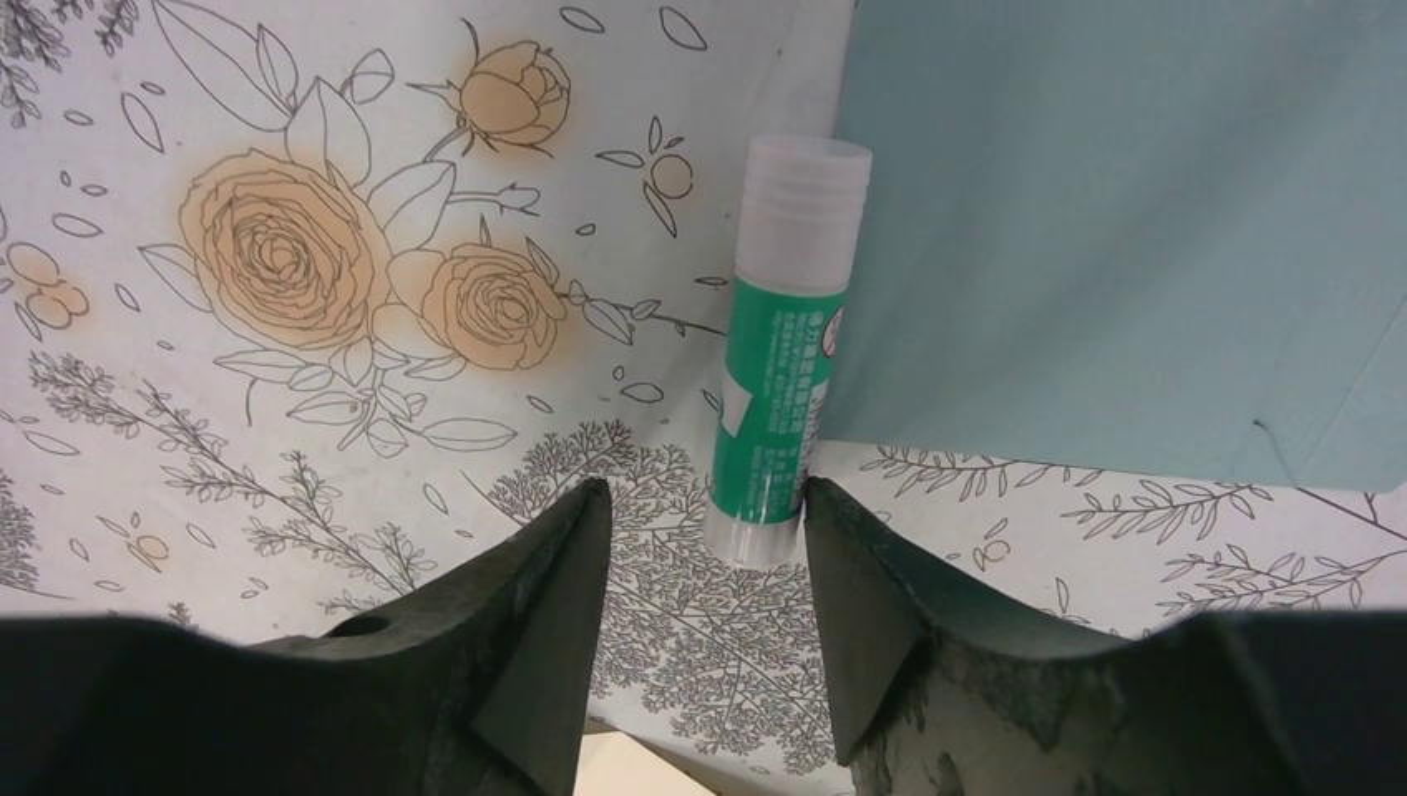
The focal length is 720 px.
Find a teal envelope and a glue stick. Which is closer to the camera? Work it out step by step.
Teal envelope: at (1130, 282), depth ≈ 13.2 cm
Glue stick: at (808, 173), depth ≈ 11.0 cm
Depths: 11.0 < 13.2
Answer: glue stick
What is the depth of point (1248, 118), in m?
0.12
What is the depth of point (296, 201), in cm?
13.2
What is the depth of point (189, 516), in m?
0.17
